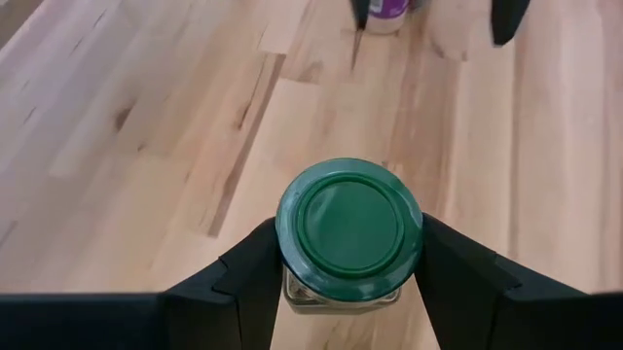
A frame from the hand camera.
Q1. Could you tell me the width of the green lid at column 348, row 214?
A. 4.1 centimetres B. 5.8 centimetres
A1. A

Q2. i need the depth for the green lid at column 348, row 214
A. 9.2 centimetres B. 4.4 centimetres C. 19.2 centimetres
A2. A

